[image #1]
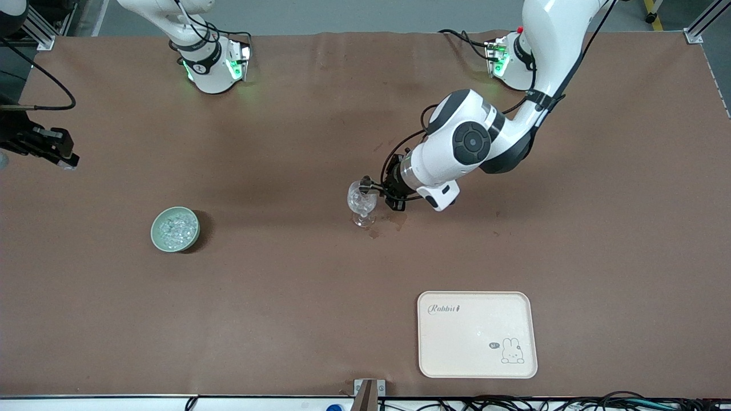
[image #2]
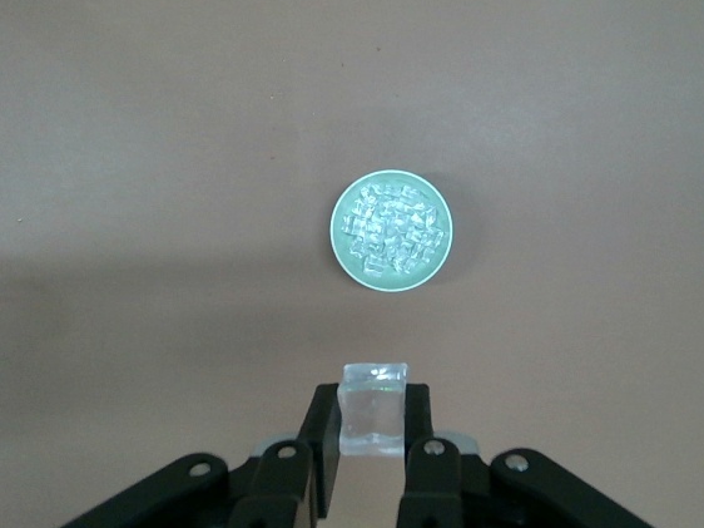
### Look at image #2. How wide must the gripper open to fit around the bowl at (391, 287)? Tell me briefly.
Roughly 13.7 cm.

